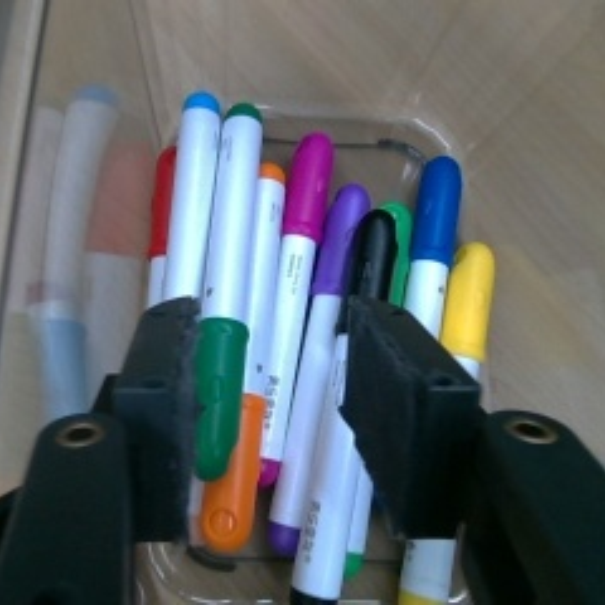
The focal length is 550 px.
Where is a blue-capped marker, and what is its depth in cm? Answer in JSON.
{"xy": [439, 180], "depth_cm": 21.3}
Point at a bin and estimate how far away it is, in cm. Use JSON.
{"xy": [598, 134], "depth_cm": 24.2}
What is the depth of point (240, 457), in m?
0.170
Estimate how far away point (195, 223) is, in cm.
19.0
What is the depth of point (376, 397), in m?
0.086
